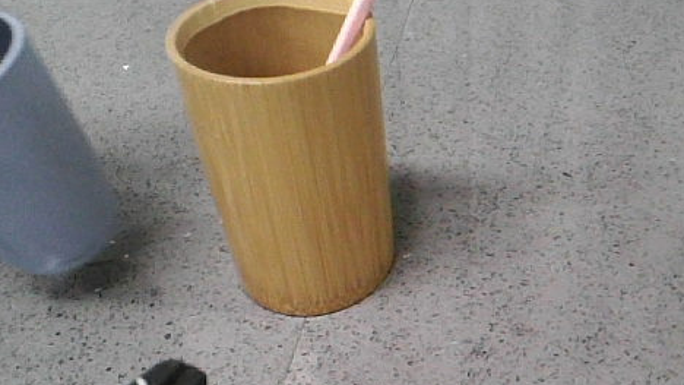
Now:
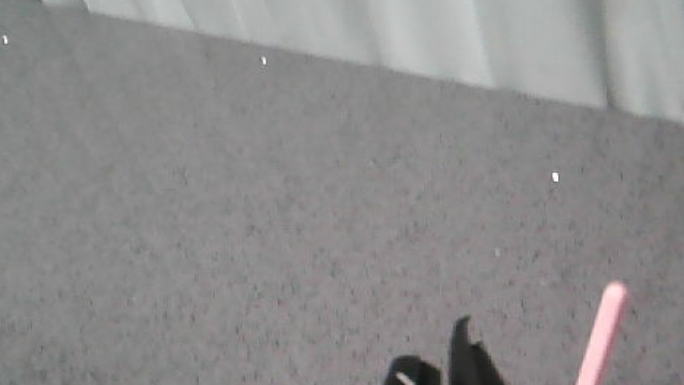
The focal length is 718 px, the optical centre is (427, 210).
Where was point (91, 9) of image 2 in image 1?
out of view
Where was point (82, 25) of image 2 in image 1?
out of view
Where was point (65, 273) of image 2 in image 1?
out of view
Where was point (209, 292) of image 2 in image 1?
out of view
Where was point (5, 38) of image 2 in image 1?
out of view
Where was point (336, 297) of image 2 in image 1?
out of view
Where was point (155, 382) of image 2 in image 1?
out of view
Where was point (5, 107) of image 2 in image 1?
out of view
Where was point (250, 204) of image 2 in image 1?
out of view
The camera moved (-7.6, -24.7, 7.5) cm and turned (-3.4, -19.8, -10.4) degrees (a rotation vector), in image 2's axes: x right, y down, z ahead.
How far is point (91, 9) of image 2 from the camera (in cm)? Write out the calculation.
Same point in image 1: out of view, so can't triangulate
Depth by eye ≈ 96.6 cm
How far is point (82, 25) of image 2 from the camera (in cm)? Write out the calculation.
Same point in image 1: out of view, so can't triangulate
Depth by eye ≈ 94.0 cm
